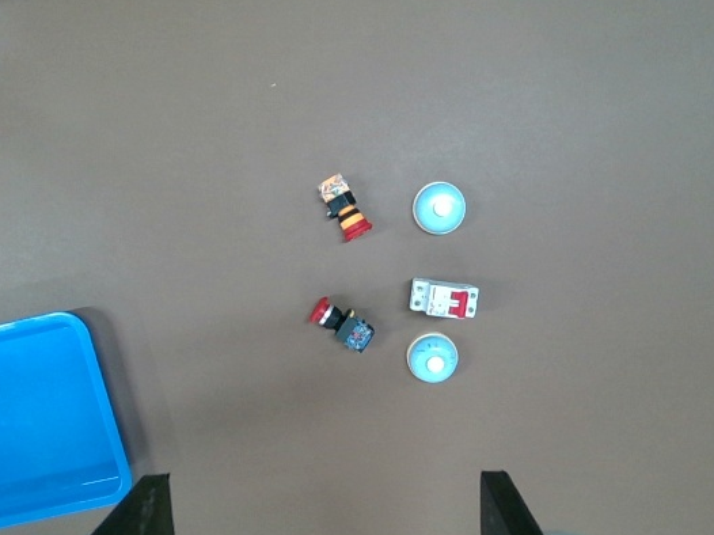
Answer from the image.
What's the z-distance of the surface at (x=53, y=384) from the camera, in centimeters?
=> 68.9 centimeters
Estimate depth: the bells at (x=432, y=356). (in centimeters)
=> 63.7 centimeters
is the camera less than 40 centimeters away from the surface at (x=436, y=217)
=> no
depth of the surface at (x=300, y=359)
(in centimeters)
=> 68.2 centimeters
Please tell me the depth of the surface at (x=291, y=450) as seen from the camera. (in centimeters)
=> 69.3 centimeters
